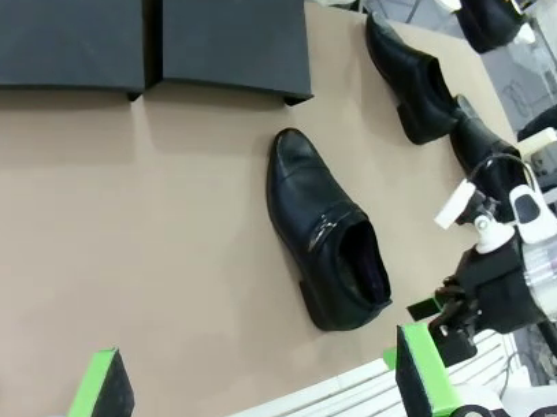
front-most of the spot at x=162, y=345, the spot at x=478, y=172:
the spot at x=162, y=345
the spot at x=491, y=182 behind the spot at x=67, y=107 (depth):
33 centimeters
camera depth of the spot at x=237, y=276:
58 centimeters
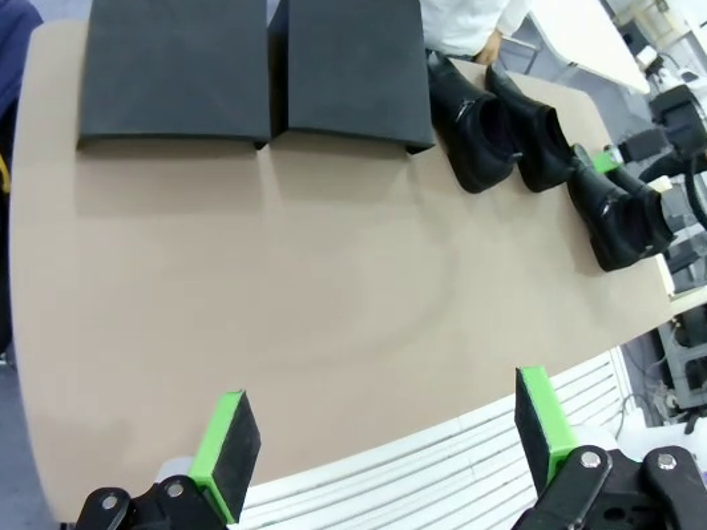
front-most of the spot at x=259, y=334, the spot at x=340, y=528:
the spot at x=259, y=334
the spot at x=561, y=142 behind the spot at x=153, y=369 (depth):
31 centimeters
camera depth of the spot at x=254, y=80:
52 centimeters
